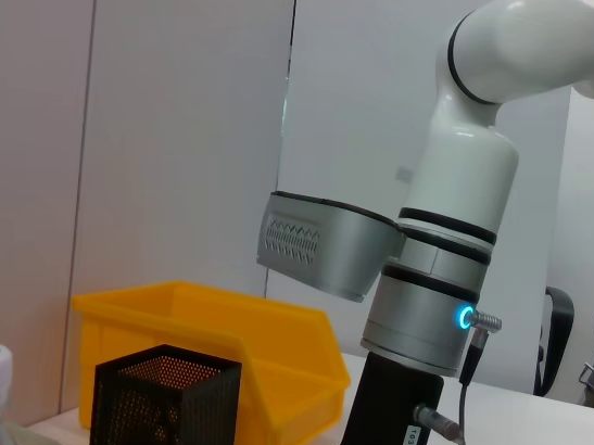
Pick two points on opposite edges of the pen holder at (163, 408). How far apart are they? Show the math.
True size ≈ 9.6 cm
Opposite edges: (92, 406), (237, 406)
Size in pixels = 237 - 92 = 145 px
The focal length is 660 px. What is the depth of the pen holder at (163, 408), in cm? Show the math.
Distance from the camera = focal length * true size / size in pixels = 660 * 9.6 / 145 = 43.7 cm
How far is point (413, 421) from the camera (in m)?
0.398
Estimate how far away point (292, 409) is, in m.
0.530
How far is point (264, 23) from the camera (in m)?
0.890
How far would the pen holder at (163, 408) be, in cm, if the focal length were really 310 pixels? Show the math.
Distance from the camera = focal length * true size / size in pixels = 310 * 9.6 / 145 = 20.5 cm
